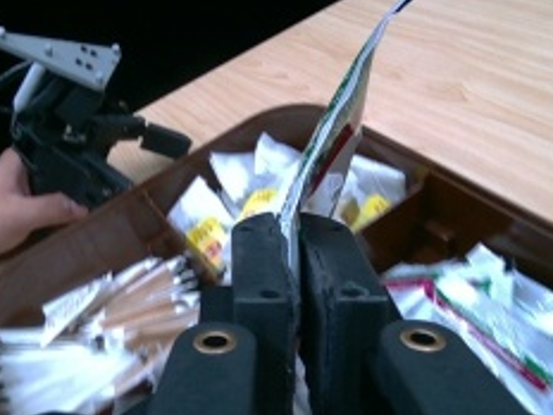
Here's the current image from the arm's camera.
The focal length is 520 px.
In this photo, does the spot at pixel (468, 411) lie less than 10 cm from the point the shot was taken from?
A: Yes B: No
=> A
What's the depth of the spot at pixel (346, 10) in this frame?
A: 59 cm B: 96 cm C: 157 cm
=> A
Depth estimate for the spot at pixel (382, 82), please.
A: 20 cm B: 47 cm C: 30 cm
=> B
If I drew a straight line from the spot at pixel (468, 411) to the spot at pixel (389, 327), how long would it be? Roughly is fine.
=> 2 cm.
